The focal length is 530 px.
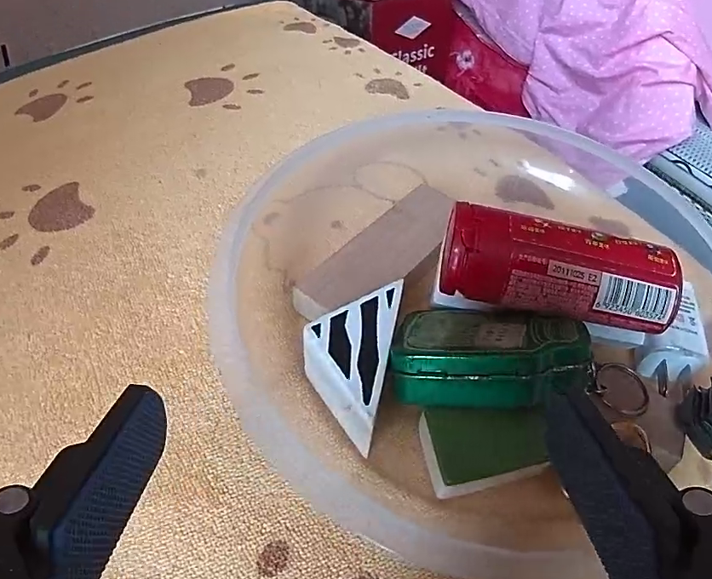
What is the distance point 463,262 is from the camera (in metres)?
0.171

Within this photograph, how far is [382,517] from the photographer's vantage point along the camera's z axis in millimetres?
126

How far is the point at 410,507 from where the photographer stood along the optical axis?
0.161m

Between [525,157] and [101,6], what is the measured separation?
1.397 meters

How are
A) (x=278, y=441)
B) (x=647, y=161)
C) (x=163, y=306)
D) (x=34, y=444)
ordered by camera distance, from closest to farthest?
(x=278, y=441) < (x=34, y=444) < (x=163, y=306) < (x=647, y=161)

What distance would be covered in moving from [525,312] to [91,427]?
16.2 centimetres

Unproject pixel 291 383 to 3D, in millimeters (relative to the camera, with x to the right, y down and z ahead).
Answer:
(-24, 35, 192)

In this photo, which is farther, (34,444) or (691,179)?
(691,179)

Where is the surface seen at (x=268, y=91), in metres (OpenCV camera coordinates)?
(-0.060, -0.135, 0.338)

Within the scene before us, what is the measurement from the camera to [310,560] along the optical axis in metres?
0.148

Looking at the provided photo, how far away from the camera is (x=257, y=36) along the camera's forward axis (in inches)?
16.08

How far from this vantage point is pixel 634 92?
892 millimetres

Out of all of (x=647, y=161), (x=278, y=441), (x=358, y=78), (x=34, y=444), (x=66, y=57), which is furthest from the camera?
(x=647, y=161)

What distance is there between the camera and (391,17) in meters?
1.098

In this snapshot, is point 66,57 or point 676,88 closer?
point 66,57

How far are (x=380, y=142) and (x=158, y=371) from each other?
155 mm

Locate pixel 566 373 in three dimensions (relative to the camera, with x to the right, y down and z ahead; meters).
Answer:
(0.067, 0.027, 0.156)

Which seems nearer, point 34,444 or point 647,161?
point 34,444

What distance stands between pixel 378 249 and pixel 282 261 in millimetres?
43

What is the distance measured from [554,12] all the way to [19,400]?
1.192m

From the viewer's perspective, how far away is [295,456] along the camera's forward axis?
13.9 cm

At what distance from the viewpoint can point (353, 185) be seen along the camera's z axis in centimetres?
26.9
